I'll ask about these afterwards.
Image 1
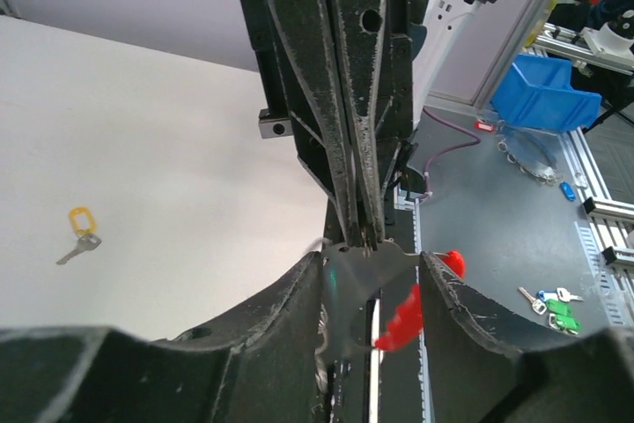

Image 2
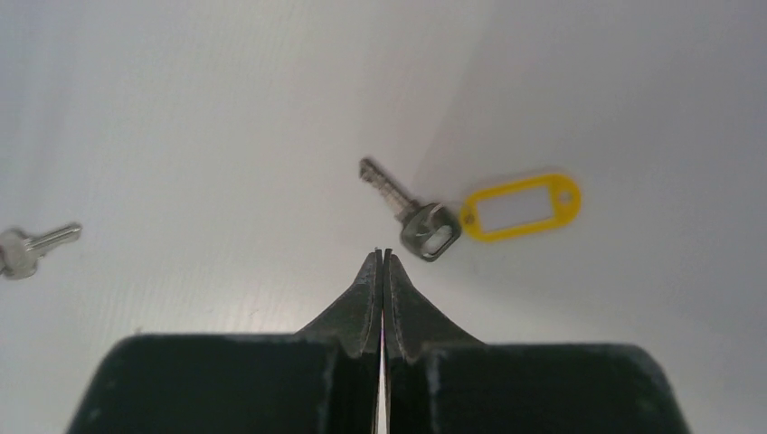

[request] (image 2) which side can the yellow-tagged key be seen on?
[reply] right
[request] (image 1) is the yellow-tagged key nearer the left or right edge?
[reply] left
